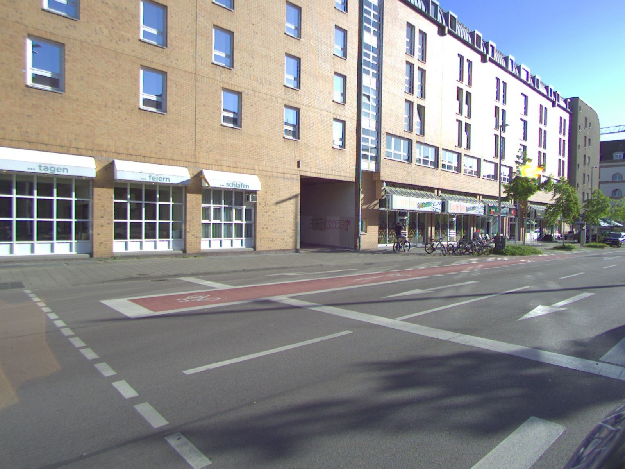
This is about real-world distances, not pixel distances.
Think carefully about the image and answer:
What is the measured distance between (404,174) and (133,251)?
19.9m

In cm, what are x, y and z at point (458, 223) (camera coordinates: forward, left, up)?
(3661, -1361, 97)

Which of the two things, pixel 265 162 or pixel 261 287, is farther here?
pixel 265 162

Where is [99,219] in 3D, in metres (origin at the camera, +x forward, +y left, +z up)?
(15.06, 8.42, 0.56)

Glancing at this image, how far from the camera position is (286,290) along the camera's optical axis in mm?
9679

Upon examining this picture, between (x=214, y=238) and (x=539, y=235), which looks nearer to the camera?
(x=214, y=238)

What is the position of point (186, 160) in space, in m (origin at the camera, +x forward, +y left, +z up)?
(17.42, 5.73, 3.26)

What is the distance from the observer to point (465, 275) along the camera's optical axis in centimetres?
1312

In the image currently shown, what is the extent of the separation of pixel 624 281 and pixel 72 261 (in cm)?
1822

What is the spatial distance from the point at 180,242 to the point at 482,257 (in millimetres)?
16055

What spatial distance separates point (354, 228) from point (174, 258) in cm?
1301

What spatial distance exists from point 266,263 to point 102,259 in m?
6.34

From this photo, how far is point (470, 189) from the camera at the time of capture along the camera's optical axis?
36.0m

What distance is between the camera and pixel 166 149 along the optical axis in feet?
55.0

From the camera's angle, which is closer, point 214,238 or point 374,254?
point 214,238

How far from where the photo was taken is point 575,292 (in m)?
9.56

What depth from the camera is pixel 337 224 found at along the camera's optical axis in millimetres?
26901

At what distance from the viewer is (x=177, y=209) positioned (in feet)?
59.7

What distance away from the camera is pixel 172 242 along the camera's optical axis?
17.4m

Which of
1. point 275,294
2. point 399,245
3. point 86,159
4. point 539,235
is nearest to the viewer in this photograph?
point 275,294

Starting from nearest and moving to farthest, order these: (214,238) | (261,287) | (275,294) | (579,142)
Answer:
(275,294), (261,287), (214,238), (579,142)

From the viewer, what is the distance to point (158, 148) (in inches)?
652

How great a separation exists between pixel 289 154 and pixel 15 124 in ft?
40.5
